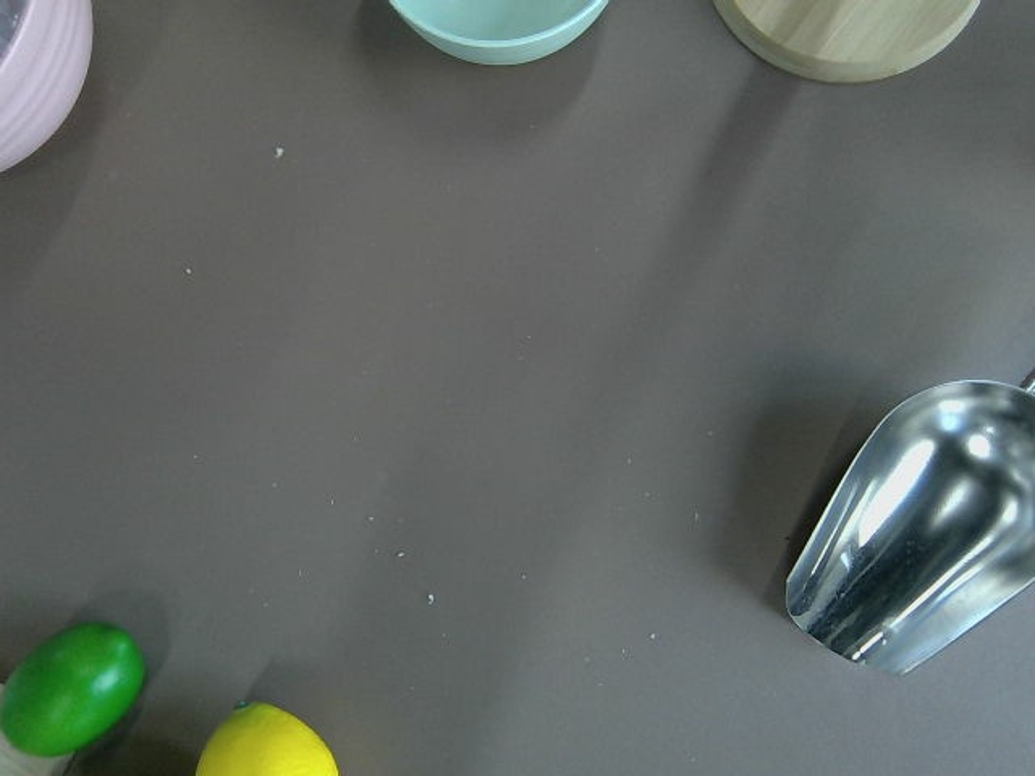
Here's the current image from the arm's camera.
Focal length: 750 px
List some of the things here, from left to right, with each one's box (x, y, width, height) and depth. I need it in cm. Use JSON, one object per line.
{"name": "pink bowl", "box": [0, 0, 92, 171], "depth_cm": 35.2}
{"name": "green lime", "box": [0, 622, 144, 135], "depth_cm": 35.3}
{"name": "metal scoop", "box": [786, 372, 249, 302], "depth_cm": 35.7}

